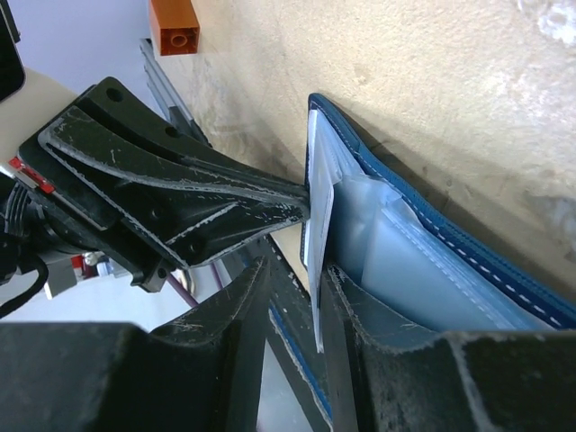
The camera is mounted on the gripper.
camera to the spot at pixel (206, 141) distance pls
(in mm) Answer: 357 mm.
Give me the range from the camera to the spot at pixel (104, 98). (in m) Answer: 0.168 m.
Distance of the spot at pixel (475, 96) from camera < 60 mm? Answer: No.
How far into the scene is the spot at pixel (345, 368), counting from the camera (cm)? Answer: 6.7 cm.
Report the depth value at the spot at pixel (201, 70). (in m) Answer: 0.313 m.
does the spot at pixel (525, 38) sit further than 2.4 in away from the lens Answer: Yes.
